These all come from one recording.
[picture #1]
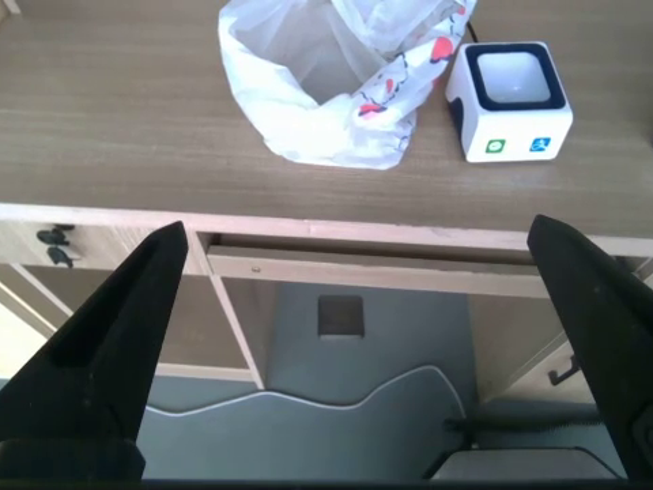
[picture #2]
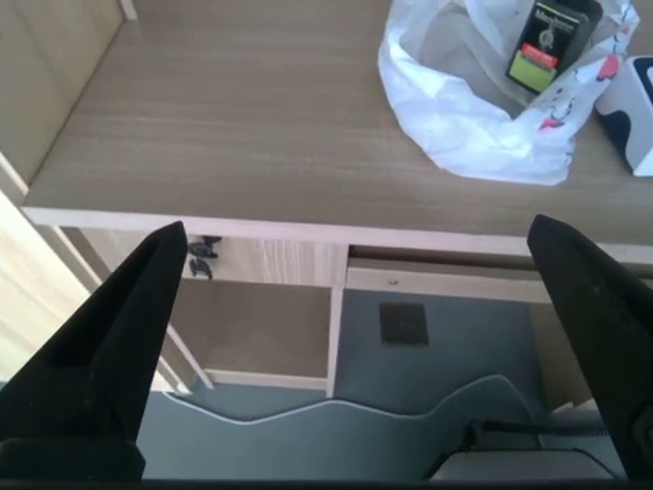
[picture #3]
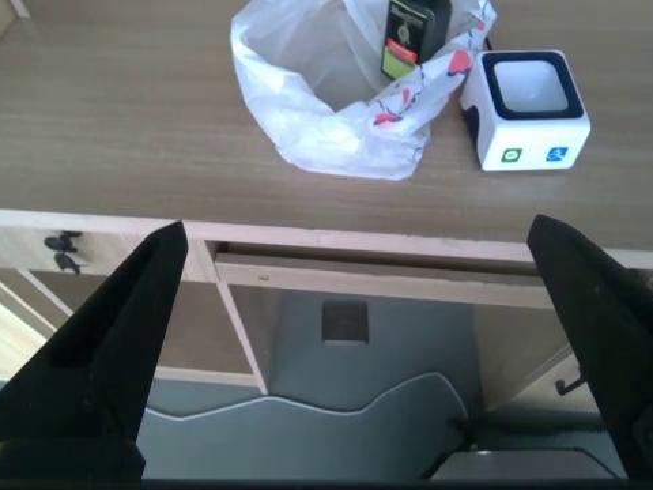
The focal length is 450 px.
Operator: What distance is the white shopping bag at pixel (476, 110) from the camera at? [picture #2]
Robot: About 0.397 m.
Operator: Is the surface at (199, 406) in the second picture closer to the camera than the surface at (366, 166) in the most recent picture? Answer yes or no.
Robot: No.
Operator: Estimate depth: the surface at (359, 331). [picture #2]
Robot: About 1.098 m.
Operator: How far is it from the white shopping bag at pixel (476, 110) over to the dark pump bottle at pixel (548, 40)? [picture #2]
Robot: About 0.159 m.
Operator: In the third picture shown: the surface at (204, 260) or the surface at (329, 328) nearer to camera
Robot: The surface at (204, 260).
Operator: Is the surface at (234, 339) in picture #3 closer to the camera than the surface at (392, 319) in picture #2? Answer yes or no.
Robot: Yes.
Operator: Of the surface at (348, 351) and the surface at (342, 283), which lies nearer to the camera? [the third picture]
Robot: The surface at (342, 283).
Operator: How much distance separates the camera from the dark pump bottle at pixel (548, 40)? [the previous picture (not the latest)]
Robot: About 0.475 m.
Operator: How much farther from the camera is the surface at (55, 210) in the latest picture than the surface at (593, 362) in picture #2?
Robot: 0.311 m.
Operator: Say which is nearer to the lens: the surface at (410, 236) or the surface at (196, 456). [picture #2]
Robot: The surface at (410, 236).
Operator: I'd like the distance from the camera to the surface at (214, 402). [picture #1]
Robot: About 1.003 m.
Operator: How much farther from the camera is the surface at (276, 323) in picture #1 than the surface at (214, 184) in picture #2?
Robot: 0.672 m.
